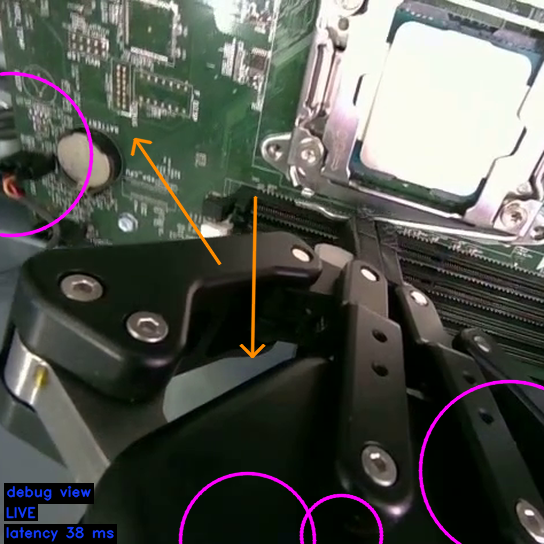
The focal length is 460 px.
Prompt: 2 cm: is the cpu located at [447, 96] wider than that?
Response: Yes.

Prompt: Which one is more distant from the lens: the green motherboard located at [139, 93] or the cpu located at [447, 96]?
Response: The green motherboard.

